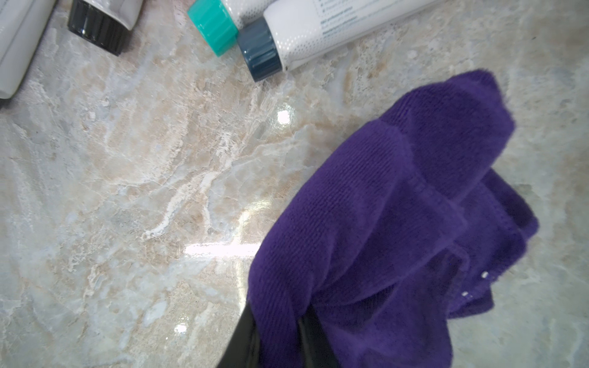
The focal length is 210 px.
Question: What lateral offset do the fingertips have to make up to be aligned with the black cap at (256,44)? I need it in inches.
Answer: Left: 0.7 in.

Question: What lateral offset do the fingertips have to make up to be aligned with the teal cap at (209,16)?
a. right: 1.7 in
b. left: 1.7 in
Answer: b. left: 1.7 in

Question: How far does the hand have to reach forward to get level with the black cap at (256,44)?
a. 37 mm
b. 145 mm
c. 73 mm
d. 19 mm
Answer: c. 73 mm

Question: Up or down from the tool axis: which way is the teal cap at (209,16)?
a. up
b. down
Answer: a. up

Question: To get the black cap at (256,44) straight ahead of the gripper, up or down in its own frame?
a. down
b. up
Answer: b. up

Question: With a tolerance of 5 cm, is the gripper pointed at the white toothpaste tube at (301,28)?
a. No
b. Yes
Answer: a. No

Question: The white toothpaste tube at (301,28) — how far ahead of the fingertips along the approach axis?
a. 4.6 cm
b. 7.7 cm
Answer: b. 7.7 cm

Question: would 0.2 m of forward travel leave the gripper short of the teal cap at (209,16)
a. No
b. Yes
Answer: a. No

